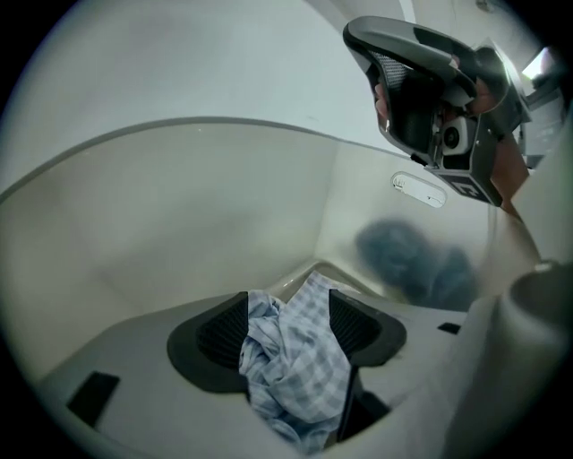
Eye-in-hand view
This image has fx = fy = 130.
- At what distance from the camera does the surface at (315, 107) appear? [centimetres] Round it. Answer in JSON.
- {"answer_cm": 25}
- At what distance from the camera does the surface at (331, 107) appear? [centimetres] Round it. Answer in JSON.
- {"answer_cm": 28}
- The surface at (315, 107) from the surface at (331, 107), distance? [centimetres] Round it. Answer in JSON.
- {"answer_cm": 7}
